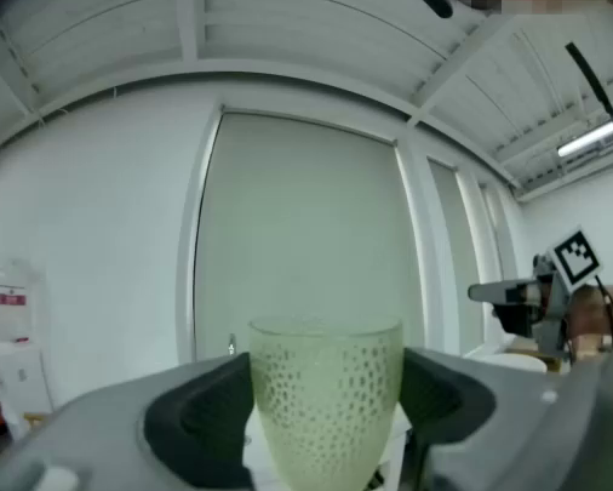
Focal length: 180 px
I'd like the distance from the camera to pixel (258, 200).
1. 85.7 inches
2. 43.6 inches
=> 2. 43.6 inches
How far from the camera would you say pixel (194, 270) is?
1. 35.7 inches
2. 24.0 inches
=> 1. 35.7 inches
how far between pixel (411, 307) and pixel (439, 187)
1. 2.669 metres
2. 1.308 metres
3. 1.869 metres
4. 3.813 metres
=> 2. 1.308 metres
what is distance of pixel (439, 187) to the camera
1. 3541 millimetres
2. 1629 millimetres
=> 2. 1629 millimetres
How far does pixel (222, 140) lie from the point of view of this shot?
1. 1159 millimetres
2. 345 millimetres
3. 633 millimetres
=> 1. 1159 millimetres
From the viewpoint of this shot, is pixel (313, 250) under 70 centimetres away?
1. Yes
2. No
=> 2. No
